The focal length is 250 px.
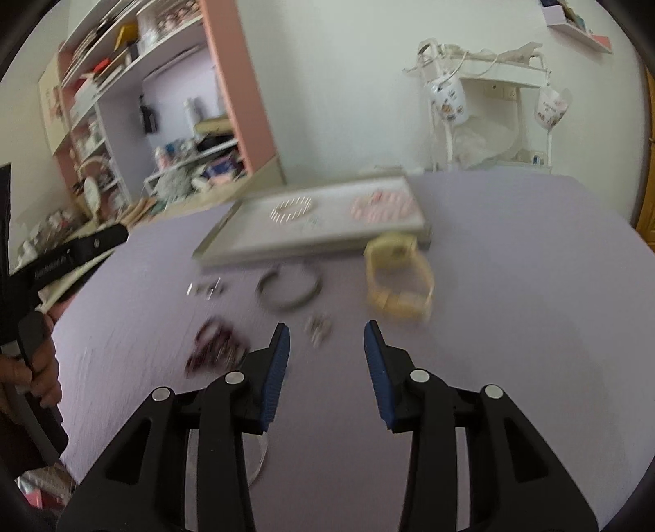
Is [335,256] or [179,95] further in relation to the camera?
[179,95]

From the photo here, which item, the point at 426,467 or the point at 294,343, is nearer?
the point at 426,467

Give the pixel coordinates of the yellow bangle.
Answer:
(399, 282)

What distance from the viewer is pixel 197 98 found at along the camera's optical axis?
0.746 metres

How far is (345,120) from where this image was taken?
2.637 ft

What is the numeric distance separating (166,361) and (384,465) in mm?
221

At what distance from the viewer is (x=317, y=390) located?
165 millimetres

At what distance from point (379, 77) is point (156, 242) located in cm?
84.5

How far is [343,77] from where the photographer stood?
27.47 inches

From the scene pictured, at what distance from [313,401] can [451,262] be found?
0.186 m

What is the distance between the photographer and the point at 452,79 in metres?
0.409

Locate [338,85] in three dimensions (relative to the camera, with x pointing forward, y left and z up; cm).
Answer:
(72.1, -4.0, 63.1)

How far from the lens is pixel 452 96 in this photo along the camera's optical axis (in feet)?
1.370

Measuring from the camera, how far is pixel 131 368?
20.3 cm

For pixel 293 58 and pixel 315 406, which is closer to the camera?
pixel 315 406

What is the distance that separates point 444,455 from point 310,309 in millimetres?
191

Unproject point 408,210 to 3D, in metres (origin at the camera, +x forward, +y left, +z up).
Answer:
(0.315, -0.107, 0.073)

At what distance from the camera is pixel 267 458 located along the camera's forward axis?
0.419 ft
